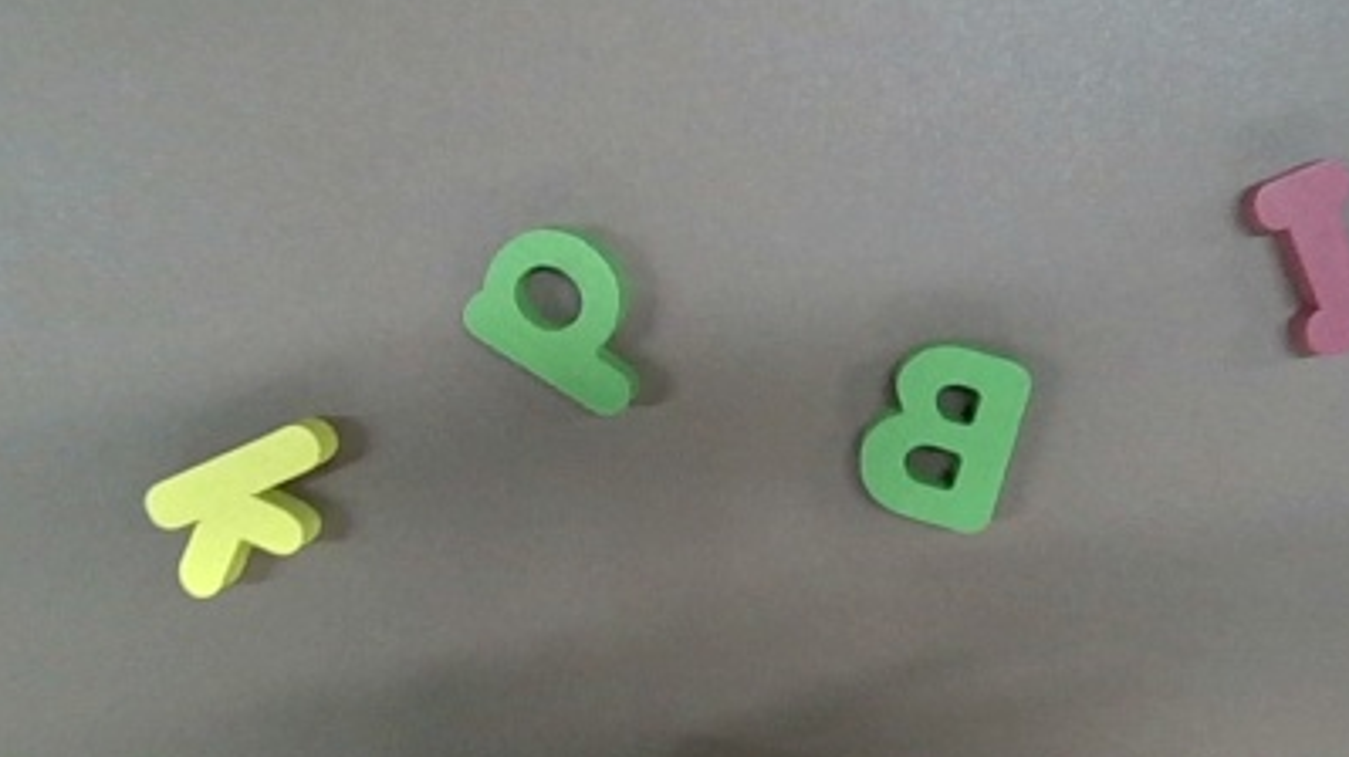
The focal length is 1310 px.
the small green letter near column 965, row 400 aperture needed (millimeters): 23
